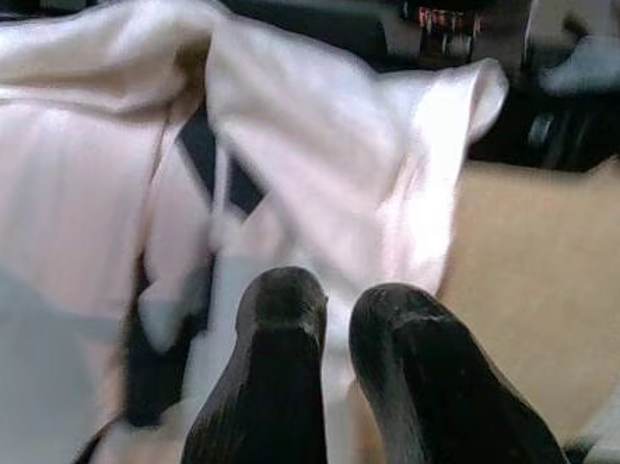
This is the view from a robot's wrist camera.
Q1. distance camera the box at (x=547, y=252)
(in cm) Digits only.
A1. 20.2

Q2. distance camera the point at (x=568, y=347)
(in cm) Digits only.
A2. 21.4

Q3. distance camera the white garment at (x=130, y=183)
(in cm) Digits only.
A3. 18.7

